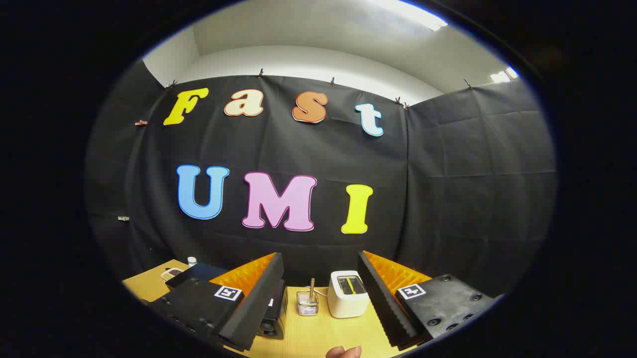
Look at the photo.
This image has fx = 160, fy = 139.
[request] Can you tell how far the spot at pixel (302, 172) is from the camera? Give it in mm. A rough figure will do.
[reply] It's about 820 mm away.
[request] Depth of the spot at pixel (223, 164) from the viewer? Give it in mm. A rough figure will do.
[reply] Looks like 723 mm.
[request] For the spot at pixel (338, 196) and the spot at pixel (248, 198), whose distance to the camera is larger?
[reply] Probably the spot at pixel (338, 196).
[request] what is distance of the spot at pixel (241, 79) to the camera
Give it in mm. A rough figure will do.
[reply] Around 776 mm.
